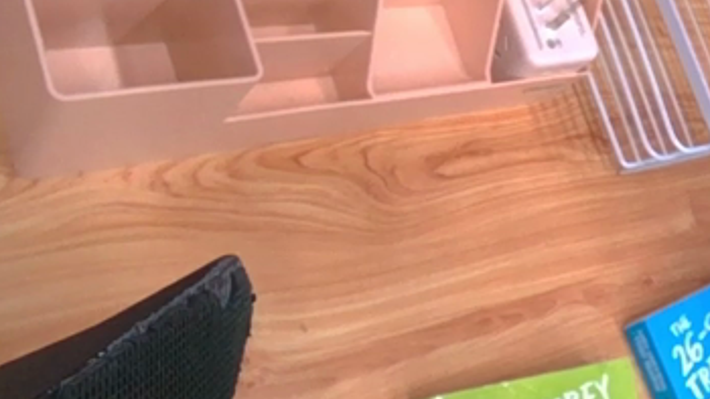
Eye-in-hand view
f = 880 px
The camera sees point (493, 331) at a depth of 49 cm.
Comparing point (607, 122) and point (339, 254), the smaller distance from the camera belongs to point (339, 254).
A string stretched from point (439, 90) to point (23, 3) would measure 21 cm.
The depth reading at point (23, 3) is 35 cm.
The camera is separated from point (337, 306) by 46 cm.
